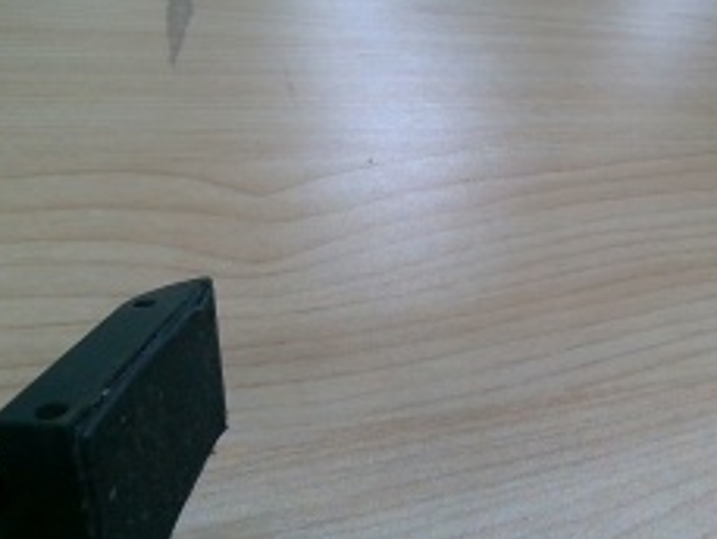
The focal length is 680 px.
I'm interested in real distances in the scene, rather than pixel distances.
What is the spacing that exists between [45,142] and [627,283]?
156 mm

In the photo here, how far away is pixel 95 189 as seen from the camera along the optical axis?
0.18 meters

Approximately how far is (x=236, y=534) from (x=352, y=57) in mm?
166

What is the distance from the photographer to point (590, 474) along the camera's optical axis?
0.13 meters

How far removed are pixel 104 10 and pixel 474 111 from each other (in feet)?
0.42

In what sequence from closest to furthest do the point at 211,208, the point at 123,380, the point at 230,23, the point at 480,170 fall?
the point at 123,380
the point at 211,208
the point at 480,170
the point at 230,23

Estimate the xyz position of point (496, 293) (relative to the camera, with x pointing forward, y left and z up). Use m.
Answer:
(0.163, -0.034, -0.006)

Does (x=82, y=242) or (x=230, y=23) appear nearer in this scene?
(x=82, y=242)

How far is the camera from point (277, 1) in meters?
0.26

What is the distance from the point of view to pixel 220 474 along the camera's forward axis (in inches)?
4.91

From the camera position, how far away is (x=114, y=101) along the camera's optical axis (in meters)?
0.20

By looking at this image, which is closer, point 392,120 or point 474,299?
point 474,299

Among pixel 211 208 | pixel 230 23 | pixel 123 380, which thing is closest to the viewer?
pixel 123 380

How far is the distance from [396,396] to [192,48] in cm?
14.6

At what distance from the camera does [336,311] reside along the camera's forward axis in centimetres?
15.5

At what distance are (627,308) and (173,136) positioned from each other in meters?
0.13

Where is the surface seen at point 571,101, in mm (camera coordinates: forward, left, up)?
(229, -73, 57)

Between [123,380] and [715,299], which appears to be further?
[715,299]

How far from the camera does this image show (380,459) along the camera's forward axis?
129 millimetres

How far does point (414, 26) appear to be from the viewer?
0.26 metres

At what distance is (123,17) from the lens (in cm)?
23.9

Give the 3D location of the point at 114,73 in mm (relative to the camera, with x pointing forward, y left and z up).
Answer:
(215, 73, 58)

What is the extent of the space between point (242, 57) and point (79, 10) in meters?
0.06
